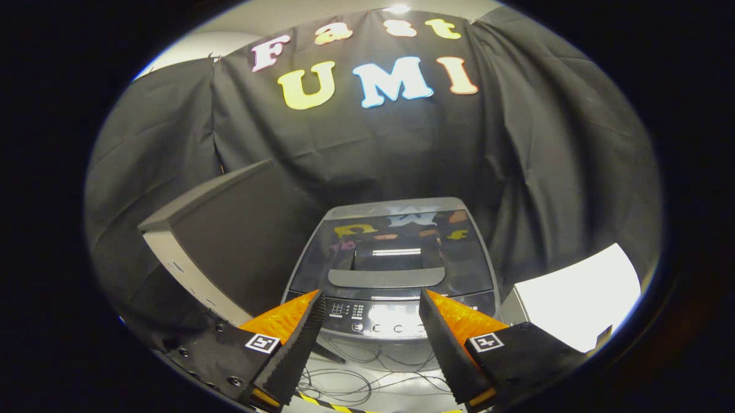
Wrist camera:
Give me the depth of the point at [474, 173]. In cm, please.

About 94.2 centimetres

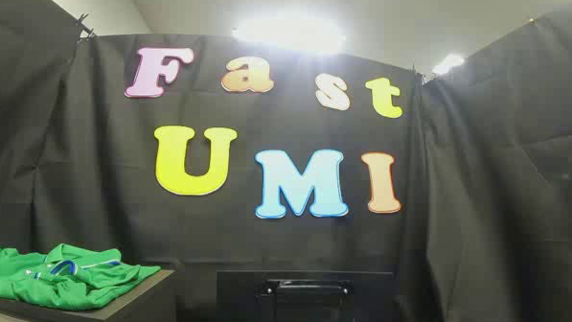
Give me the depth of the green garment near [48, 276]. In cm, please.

About 28.7 centimetres

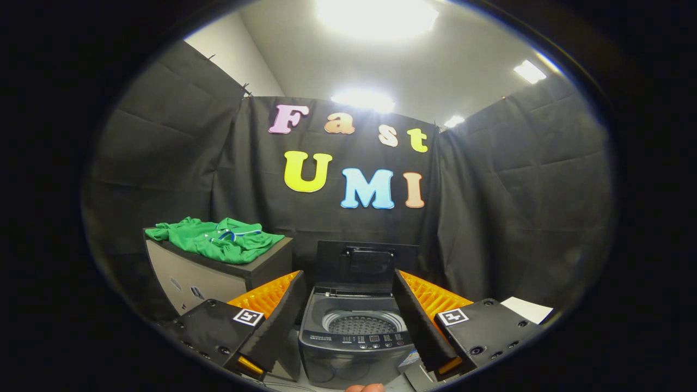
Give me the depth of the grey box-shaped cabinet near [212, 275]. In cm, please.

About 24.2 centimetres

